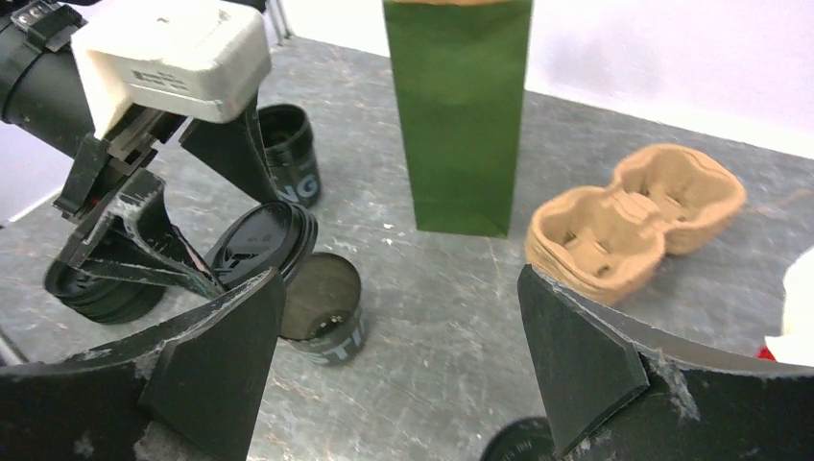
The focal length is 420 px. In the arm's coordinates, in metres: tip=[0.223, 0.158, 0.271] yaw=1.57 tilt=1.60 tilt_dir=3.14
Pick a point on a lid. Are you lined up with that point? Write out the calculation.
Lid: pixel (521, 442)
Going straight down, the gripper lands at: (436, 454)
Error right in the picture ≈ 0.057 m
Error up in the picture ≈ -0.017 m (measured in the arm's xy plane; from this camera angle, the point appears above the landing spot)
Picture right, in the arm's axes = (cos(yaw), sin(yaw)) = (cos(1.57), sin(1.57)) = (0.001, 1.000)
Picture up, in the arm's axes = (-sin(yaw), cos(yaw)) = (-1.000, 0.001)
Move = error right × picture right + error up × picture up = 0.057 × (0.001, 1.000) + (-0.017) × (-1.000, 0.001) = (0.017, 0.057) m
Goal = tip + move = (0.223, 0.158) + (0.017, 0.057) = (0.240, 0.215) m
Length of the move = √(0.017² + 0.057²) = 0.059 m
Lined up (within 0.02 m)? 0.059 ≥ 0.02, so no
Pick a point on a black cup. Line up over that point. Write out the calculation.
Black cup: pixel (289, 117)
Going straight down, the gripper lands at: (436, 454)
Error right in the picture ≈ -0.158 m
Error up in the picture ≈ 0.356 m
Picture right, in the arm's axes = (cos(yaw), sin(yaw)) = (cos(1.57), sin(1.57)) = (0.001, 1.000)
Picture up, in the arm's axes = (-sin(yaw), cos(yaw)) = (-1.000, 0.001)
Move = error right × picture right + error up × picture up = -0.158 × (0.001, 1.000) + 0.356 × (-1.000, 0.001) = (-0.356, -0.158) m
Goal = tip + move = (0.223, 0.158) + (-0.356, -0.158) = (-0.133, 0.000) m
Length of the move = √((-0.356)² + (-0.158)²) = 0.389 m
Lined up already (within 0.02 m)? 0.389 ≥ 0.02, so no
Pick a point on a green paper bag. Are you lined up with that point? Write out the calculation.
Green paper bag: pixel (459, 38)
Going straight down, the gripper lands at: (436, 454)
Error right in the picture ≈ 0.041 m
Error up in the picture ≈ 0.233 m
Picture right, in the arm's axes = (cos(yaw), sin(yaw)) = (cos(1.57), sin(1.57)) = (0.001, 1.000)
Picture up, in the arm's axes = (-sin(yaw), cos(yaw)) = (-1.000, 0.001)
Move = error right × picture right + error up × picture up = 0.041 × (0.001, 1.000) + 0.233 × (-1.000, 0.001) = (-0.233, 0.041) m
Goal = tip + move = (0.223, 0.158) + (-0.233, 0.041) = (-0.010, 0.199) m
Length of the move = √((-0.233)² + 0.041²) = 0.237 m
Lined up (within 0.02 m)? 0.237 ≥ 0.02, so no
